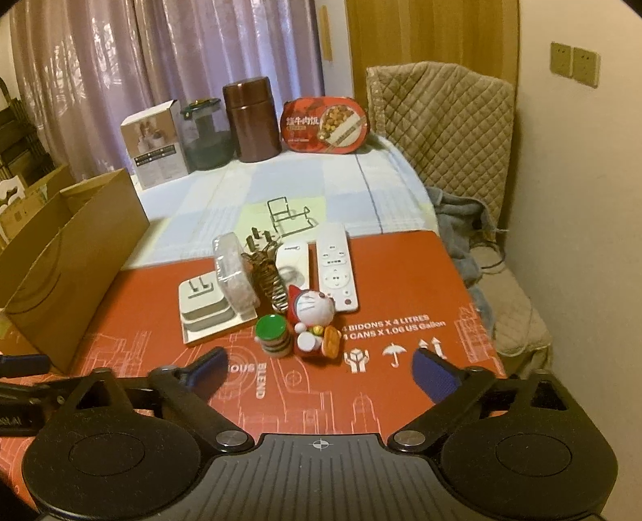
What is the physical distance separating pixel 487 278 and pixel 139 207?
853 millimetres

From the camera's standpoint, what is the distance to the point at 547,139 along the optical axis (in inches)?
23.52

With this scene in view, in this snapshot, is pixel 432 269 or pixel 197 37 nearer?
pixel 432 269

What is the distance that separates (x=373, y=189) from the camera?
51.7 cm

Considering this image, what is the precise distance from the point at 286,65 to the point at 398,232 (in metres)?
1.332

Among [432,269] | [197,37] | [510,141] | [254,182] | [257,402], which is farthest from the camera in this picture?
[197,37]

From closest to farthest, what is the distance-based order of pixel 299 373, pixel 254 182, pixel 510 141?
pixel 299 373, pixel 254 182, pixel 510 141

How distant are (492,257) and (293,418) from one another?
800mm

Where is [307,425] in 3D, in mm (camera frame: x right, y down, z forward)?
(-12, 140, 231)

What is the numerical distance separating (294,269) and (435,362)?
0.890 ft

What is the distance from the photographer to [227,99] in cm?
60.0

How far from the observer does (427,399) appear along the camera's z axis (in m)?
0.235

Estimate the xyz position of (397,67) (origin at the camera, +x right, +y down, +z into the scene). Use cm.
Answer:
(18.1, -46.7, 60.8)

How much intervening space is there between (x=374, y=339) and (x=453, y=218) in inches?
24.17

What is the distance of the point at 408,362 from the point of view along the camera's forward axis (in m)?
0.267

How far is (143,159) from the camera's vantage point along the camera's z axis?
2.021ft

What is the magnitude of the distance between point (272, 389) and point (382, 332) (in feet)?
0.402

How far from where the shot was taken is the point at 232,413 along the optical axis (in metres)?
0.243

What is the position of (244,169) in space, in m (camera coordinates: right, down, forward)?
(-0.173, -0.208, 0.653)

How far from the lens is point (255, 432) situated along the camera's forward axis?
229 mm

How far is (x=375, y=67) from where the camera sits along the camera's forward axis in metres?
0.624

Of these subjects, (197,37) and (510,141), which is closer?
(510,141)
